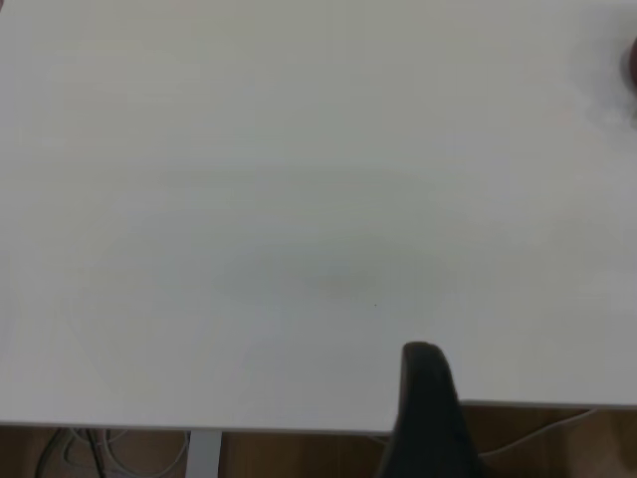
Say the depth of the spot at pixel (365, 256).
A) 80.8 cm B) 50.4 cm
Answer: B
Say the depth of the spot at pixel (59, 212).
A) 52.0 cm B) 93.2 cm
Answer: A
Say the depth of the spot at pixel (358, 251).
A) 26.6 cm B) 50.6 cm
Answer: B
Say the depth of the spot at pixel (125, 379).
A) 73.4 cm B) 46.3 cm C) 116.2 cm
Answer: B
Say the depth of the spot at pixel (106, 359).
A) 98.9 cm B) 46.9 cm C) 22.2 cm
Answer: B
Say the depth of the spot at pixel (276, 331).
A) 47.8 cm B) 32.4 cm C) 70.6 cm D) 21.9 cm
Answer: A
